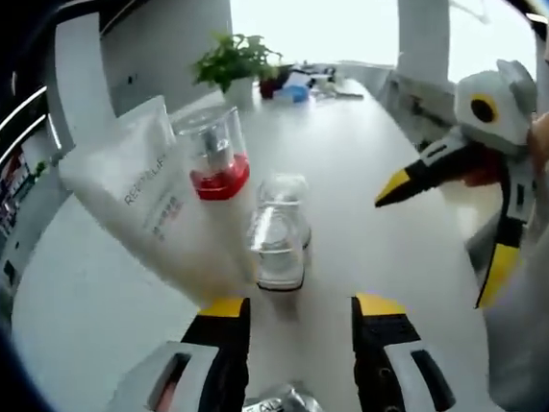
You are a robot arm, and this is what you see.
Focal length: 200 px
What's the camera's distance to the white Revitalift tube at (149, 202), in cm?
6.9 cm.
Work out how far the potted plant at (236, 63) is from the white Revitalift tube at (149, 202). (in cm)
83.0 cm.
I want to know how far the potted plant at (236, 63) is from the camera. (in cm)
66.3 cm.
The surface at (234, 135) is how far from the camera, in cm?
12.0 cm.
